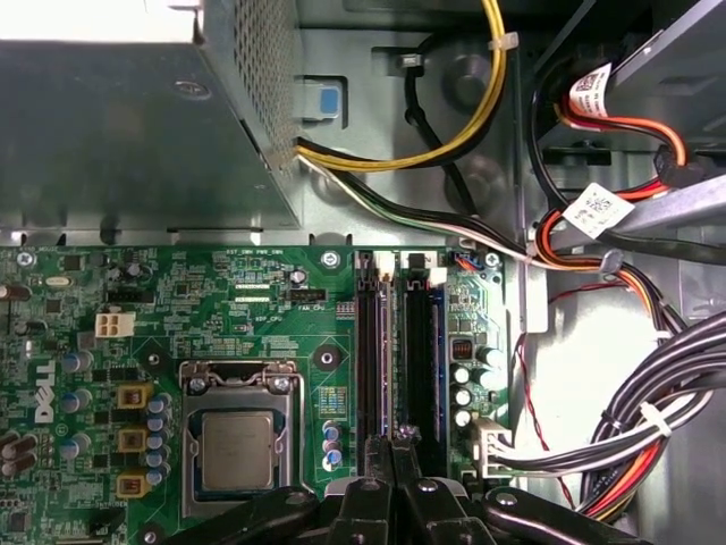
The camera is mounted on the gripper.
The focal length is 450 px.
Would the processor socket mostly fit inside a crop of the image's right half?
no

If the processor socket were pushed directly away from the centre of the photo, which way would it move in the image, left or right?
left

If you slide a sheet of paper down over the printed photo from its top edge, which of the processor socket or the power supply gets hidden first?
the power supply

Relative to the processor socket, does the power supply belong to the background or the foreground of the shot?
the foreground

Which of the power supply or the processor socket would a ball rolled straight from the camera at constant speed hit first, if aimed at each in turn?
the power supply

